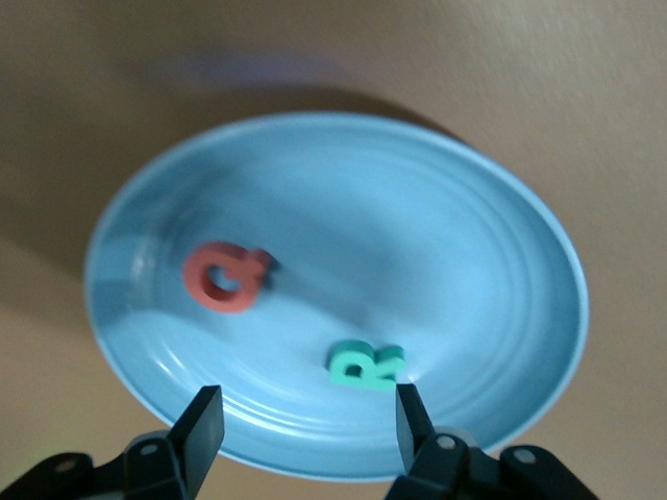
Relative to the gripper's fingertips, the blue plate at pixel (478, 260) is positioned 0.067 m right, 0.056 m up and 0.000 m forward.
